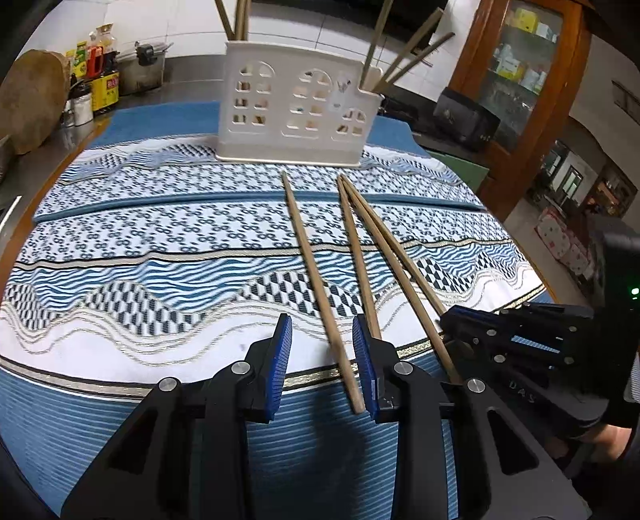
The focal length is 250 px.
Question: Report the depth difference of the point at (400,151) with respect to the point at (361,144). In mm, please. Digits only.
Answer: 134

Question: In this picture, how far from the camera is the point at (211,83) (mm)? Digits only.
Answer: 696

Question: Is the point at (532,267) nearer to the camera than the point at (275,403), or the other way round?
Answer: point at (275,403)

Question: Is it the point at (488,189) or the point at (214,153) that's farther from the camera?
Answer: point at (488,189)

Question: Distance between the point at (400,151) and the point at (488,189) please
In mm, please. Digits only.
Answer: 956

Question: Quick check: how far is the point at (361,144) from the point at (211,83) (mm)? Digits only.
Answer: 809

